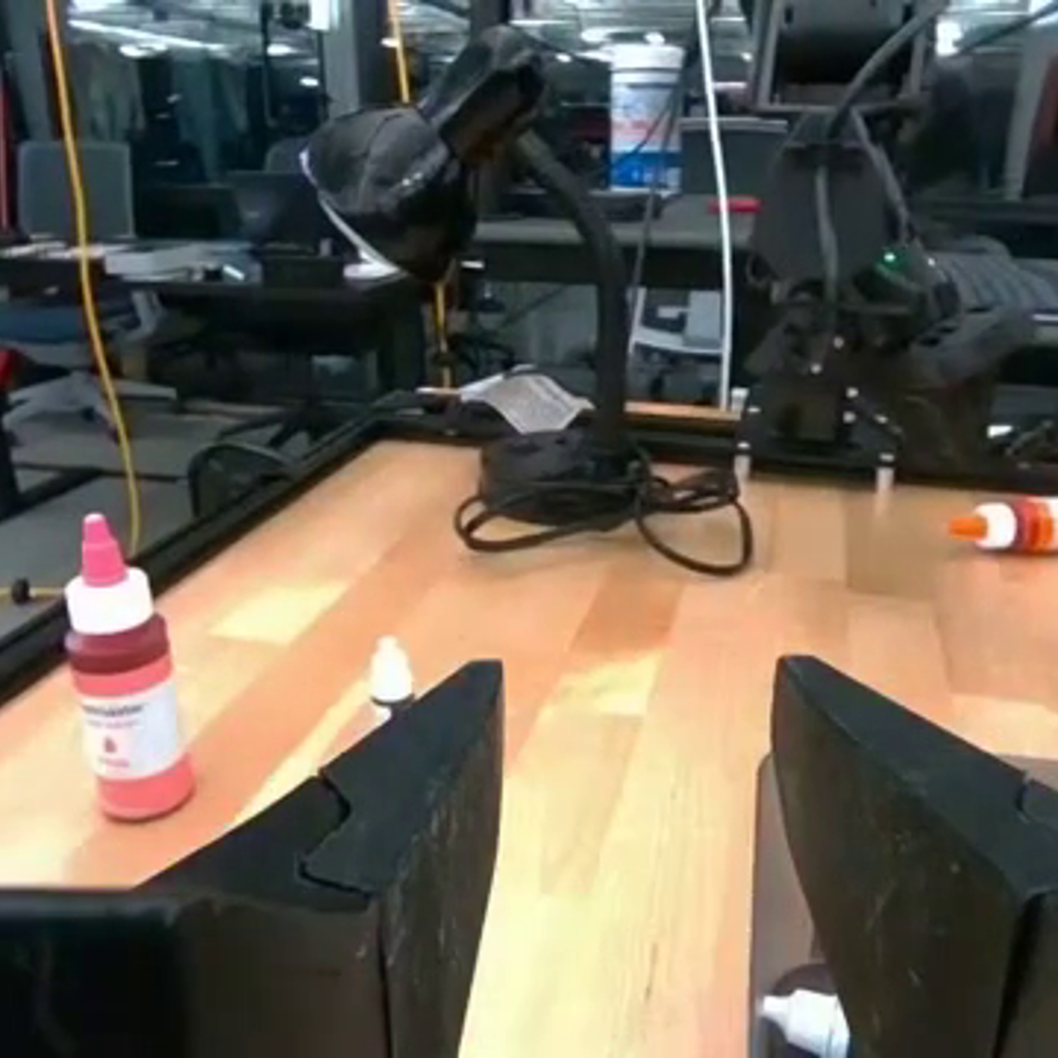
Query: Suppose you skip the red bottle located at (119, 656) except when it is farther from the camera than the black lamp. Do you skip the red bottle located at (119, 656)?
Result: yes
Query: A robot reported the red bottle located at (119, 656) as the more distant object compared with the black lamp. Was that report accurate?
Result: no
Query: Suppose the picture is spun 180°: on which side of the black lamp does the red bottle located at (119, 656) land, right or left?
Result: right
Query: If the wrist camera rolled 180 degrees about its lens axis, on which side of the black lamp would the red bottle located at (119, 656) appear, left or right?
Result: right
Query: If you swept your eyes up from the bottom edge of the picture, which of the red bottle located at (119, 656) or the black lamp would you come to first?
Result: the red bottle
